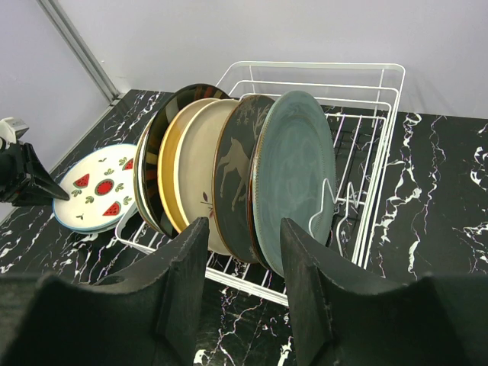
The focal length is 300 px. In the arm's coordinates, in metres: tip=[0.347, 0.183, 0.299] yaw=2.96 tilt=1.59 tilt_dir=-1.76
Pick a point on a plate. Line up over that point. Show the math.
Plate: pixel (293, 160)
Going straight down, the gripper lands at: (300, 353)
Error right in the image ≈ 0.029 m, ignoring height (the point only appears left of the landing spot because of the viewpoint)
Error up in the image ≈ 0.162 m
Image right, in the arm's axes = (cos(yaw), sin(yaw)) = (cos(2.96), sin(2.96)) = (-0.984, 0.181)
Image up, in the arm's axes = (-sin(yaw), cos(yaw)) = (-0.181, -0.984)
Move = error right × image right + error up × image up = 0.029 × (-0.984, 0.181) + 0.162 × (-0.181, -0.984) = (-0.058, -0.154) m
Goal = tip + move = (0.347, 0.183) + (-0.058, -0.154) = (0.289, 0.029) m
Length of the move = √((-0.058)² + (-0.154)²) = 0.165 m
Lined up to begin with (within 0.02 m)? 0.165 ≥ 0.02, so no
